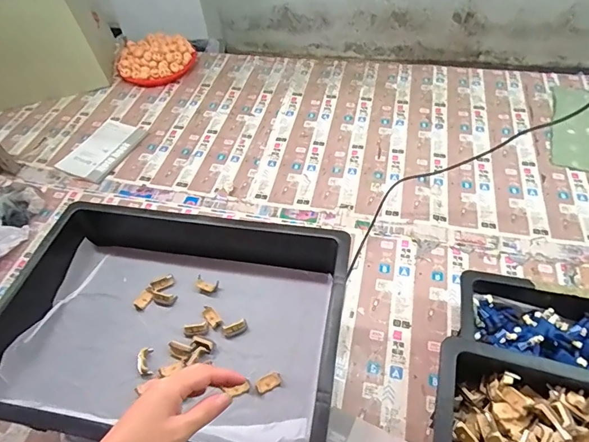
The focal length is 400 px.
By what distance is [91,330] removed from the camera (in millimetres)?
605

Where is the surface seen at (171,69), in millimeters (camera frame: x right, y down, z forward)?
(-375, -464, 1216)

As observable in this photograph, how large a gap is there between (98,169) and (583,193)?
114.1 centimetres

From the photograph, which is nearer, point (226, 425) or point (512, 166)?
point (226, 425)

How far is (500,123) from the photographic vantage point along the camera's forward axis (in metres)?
1.01

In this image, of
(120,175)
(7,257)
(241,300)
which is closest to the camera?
(241,300)

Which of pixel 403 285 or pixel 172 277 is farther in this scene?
pixel 403 285

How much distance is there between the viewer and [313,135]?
3.407 ft

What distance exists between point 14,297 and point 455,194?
824mm

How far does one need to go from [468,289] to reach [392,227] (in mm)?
232

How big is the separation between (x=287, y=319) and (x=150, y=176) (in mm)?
598

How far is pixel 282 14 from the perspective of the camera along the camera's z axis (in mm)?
2393

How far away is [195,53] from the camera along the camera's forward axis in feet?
4.29

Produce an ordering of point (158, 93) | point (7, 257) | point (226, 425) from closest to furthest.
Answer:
point (226, 425) → point (7, 257) → point (158, 93)

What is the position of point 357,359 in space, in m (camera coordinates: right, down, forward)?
(0.105, 0.232, 0.667)

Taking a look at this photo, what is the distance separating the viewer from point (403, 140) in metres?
1.00

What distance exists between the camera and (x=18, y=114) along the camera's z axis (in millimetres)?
1252

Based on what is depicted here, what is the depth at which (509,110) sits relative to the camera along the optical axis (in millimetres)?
1035

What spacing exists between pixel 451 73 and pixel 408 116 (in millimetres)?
251

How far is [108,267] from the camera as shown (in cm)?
67.4

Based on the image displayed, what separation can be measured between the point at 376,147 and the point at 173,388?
2.589 ft

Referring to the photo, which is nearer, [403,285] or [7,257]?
[403,285]

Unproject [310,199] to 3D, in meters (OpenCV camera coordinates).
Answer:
(0.036, -0.048, 0.901)
